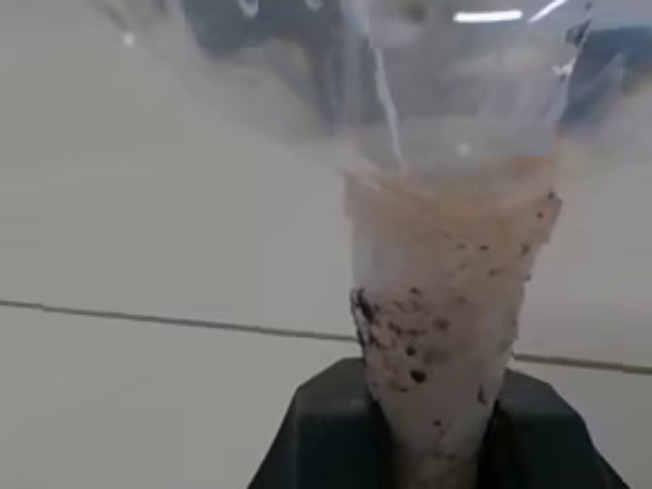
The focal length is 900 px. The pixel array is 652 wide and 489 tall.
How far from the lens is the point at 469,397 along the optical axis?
72 millimetres

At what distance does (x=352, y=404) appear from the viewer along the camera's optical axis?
0.076 metres

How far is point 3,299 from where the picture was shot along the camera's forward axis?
0.695 feet

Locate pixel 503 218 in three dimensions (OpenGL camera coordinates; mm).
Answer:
(13, 2, -65)

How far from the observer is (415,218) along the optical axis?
65mm

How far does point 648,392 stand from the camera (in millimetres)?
167

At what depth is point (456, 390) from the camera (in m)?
0.072

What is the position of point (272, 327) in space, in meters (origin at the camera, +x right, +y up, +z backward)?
(-0.012, -0.018, -0.194)

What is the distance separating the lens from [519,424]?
0.075m

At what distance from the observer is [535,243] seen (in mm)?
69

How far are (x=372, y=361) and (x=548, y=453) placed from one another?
16 mm

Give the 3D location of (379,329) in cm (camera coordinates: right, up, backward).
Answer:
(0.4, -0.7, -7.1)

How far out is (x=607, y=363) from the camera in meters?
0.174
